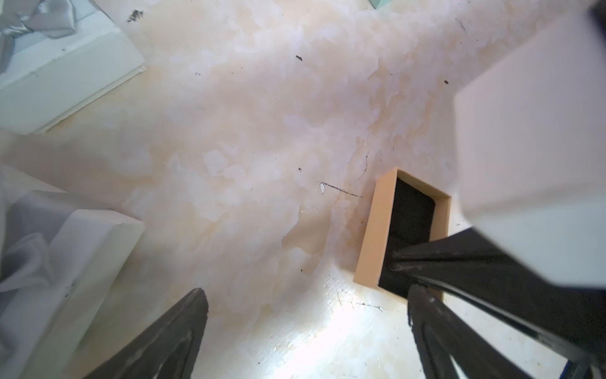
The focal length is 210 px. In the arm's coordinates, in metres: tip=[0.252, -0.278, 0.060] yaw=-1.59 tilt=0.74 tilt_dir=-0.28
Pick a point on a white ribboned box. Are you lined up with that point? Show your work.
White ribboned box: at (65, 75)
Where the gripper would land if it went straight down: (289, 279)
Offset right in the picture ≈ -0.125 m
Offset up in the picture ≈ 0.105 m
Picture right, in the arm's axes = (cos(yaw), sin(yaw)) = (cos(-1.59), sin(-1.59)) = (-0.019, -1.000)
Picture up, in the arm's axes = (-sin(yaw), cos(yaw)) = (1.000, -0.019)
Move = offset right × picture right + offset up × picture up = -0.125 × (-0.019, -1.000) + 0.105 × (1.000, -0.019) = (0.107, 0.123) m
Goal = tip + move = (0.252, -0.278) + (0.107, 0.123) = (0.359, -0.155) m
Distance to move = √(0.107² + 0.123²) = 0.163 m
Lined up (within 0.02 m)? 0.163 ≥ 0.02, so no
